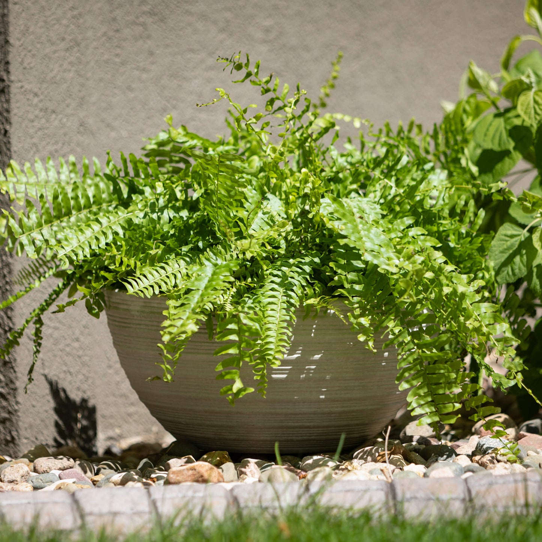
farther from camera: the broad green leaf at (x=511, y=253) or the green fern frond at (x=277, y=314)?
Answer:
broad green leaf
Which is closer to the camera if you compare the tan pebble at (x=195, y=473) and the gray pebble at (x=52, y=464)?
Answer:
tan pebble
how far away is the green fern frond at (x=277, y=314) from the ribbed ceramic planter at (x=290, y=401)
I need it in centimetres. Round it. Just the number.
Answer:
15
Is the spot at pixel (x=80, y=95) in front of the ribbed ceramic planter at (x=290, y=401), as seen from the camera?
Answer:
No
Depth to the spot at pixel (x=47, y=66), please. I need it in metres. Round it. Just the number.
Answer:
1.39
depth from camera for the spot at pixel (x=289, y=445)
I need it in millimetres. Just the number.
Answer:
1194
